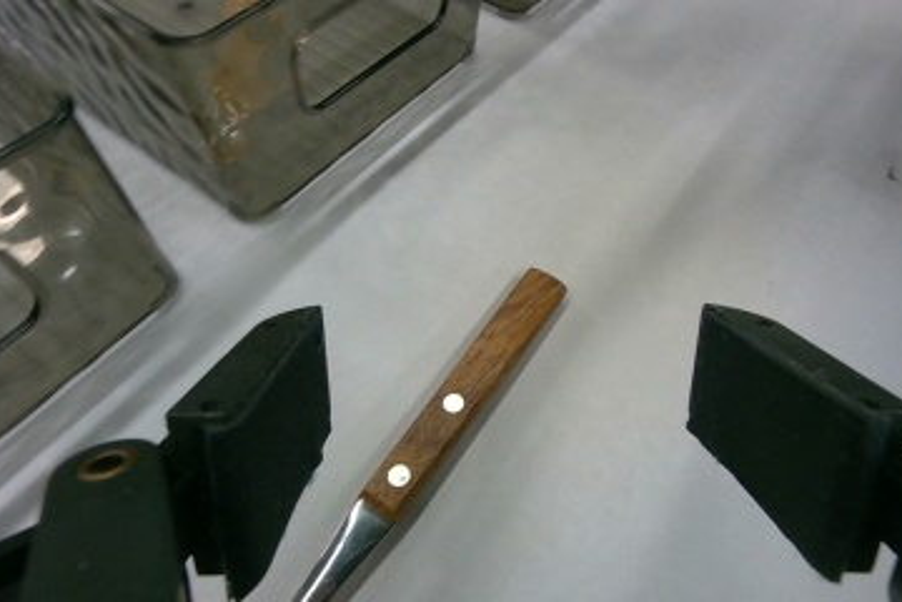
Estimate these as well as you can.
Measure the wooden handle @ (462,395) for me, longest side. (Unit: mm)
It's about 97mm long.
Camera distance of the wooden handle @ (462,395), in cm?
Its depth is about 16.7cm.
